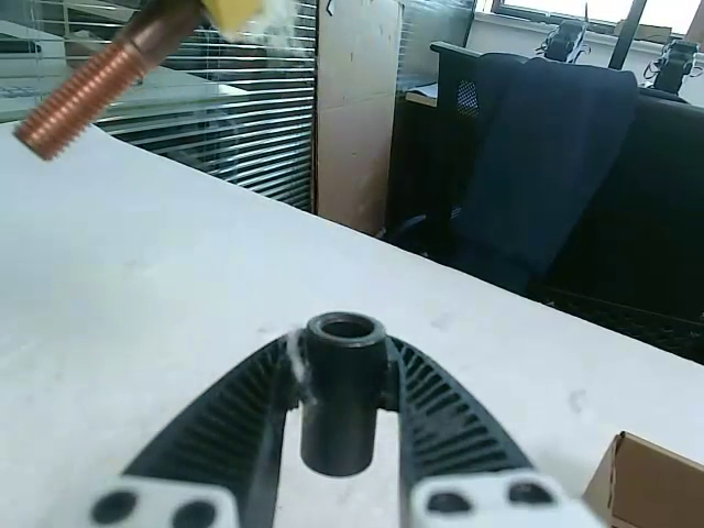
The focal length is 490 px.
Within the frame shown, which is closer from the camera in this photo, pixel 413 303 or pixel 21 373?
pixel 21 373

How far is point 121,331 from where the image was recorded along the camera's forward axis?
319 mm

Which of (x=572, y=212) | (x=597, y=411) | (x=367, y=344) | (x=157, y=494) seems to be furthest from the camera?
(x=572, y=212)

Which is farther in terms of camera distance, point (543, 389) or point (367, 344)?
point (543, 389)

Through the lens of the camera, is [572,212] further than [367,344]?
Yes

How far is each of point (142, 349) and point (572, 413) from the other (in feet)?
0.89

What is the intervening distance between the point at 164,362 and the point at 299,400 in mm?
214

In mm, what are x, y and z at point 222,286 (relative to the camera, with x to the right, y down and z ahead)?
(-106, 17, 377)

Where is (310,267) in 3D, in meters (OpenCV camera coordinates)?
(-0.043, 0.003, 0.414)

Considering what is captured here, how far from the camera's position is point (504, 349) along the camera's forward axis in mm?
354

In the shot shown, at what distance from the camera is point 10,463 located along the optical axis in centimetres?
23.1

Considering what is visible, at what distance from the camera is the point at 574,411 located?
313 millimetres

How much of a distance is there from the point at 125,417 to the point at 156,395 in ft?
0.07

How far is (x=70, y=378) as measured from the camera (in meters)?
0.28

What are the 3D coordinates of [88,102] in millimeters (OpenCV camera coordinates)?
(-51, -30, 93)

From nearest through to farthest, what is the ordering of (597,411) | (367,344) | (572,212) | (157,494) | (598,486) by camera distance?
(157,494) → (367,344) → (598,486) → (597,411) → (572,212)

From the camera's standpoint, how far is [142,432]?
0.26 meters

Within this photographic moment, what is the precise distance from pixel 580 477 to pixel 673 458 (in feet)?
0.18

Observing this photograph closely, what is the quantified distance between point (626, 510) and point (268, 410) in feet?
0.76

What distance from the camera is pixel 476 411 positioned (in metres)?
0.10

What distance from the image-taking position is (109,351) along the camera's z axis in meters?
0.30

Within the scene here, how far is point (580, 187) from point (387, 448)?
311 mm

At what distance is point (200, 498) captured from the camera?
0.07m
